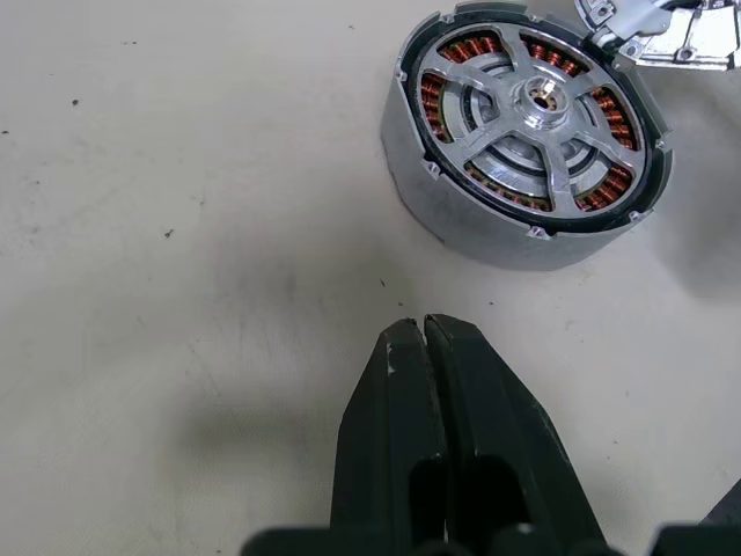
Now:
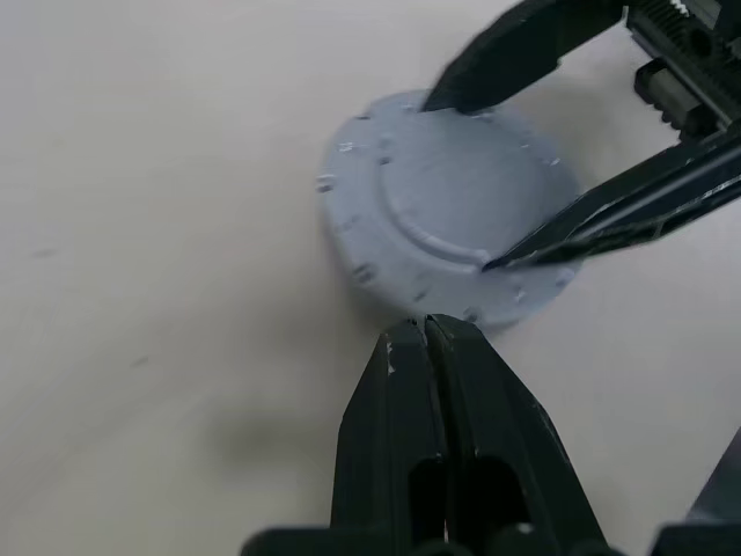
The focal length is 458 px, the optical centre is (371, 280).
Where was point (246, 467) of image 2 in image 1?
[277, 344]
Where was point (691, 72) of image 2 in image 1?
out of view
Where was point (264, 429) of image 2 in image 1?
[300, 311]
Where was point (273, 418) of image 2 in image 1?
[311, 303]
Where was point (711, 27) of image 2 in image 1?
out of view
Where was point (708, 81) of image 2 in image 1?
out of view
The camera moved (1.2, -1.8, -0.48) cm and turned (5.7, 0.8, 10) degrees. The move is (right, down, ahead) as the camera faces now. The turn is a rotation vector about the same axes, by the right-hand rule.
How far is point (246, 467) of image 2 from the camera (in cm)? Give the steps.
Match in image 1: (277, 344)
Lens distortion: small
Corrected for the turn = (277, 344) rotated by (-5.7, -0.8, -10) degrees = (285, 408)
Parallax in y = 408 - 467 = -59 px
Pixels from centre = 408 - 280 = 128 px
Depth = (focal length * move down - pixels from centre * move ahead) / parallax = (458 * (-1.8) - 128 * (-0.48)) / (-59) = (-824.4 - (-61.44)) / (-59) = -762.96 / (-59) = 12.9 cm
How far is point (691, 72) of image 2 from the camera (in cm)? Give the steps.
Match in image 1: out of view, so can't triangulate
Depth ~ 12.7 cm
